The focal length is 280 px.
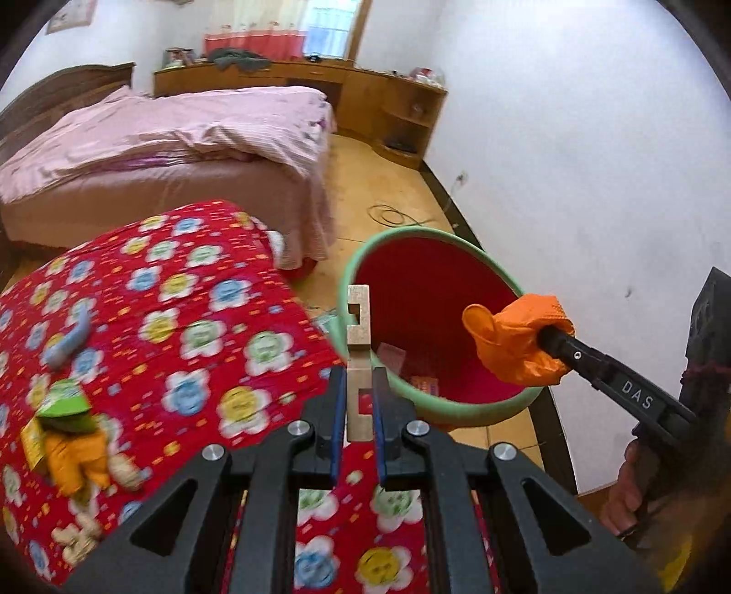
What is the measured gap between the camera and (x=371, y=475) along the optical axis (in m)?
0.163

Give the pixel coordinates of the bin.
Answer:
[457, 402]

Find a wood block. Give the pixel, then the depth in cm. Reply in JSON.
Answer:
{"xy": [359, 338], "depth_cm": 12.7}

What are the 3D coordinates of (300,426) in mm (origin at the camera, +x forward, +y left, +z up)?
(76, 18, -37)

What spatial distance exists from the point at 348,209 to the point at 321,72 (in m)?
1.987

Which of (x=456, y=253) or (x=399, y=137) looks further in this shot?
(x=399, y=137)

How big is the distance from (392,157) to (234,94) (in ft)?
4.883

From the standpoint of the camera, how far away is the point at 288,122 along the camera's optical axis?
74.0 cm

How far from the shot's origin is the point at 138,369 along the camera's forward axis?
0.169 meters

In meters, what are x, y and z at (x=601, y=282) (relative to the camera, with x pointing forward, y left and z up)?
(0.655, -0.763, 0.064)

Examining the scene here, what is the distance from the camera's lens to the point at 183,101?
1.220 m

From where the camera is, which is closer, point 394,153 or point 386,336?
point 386,336

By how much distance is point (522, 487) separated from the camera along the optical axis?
5.0 cm

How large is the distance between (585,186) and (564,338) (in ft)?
3.144

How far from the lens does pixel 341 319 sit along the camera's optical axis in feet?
0.841

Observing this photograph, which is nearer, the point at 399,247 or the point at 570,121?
the point at 399,247

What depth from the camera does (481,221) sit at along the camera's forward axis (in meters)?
1.368

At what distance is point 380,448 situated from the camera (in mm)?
75

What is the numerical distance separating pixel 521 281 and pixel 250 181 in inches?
42.60
